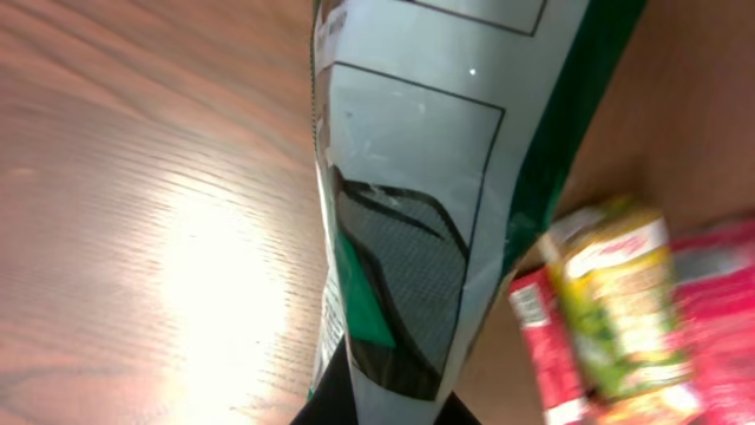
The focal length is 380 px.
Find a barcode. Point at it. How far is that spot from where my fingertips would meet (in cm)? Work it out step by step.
Where the fingertips would meet: pixel (372, 351), depth ≈ 9.5 cm
Barcode: pixel (525, 296), depth ≈ 25.6 cm
Forward = object depth − fingertip depth = 25.6 − 9.5 = 16.1 cm
Right of the fingertips ≈ 10.2 cm
Down from the fingertips ≈ 2.3 cm
Total distance = √(forward² + right² + down²) = √(16.1² + 10.2² + 2.3²) = 19.2 cm
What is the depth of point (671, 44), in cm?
22.4
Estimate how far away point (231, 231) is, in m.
0.241
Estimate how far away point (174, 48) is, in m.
0.204
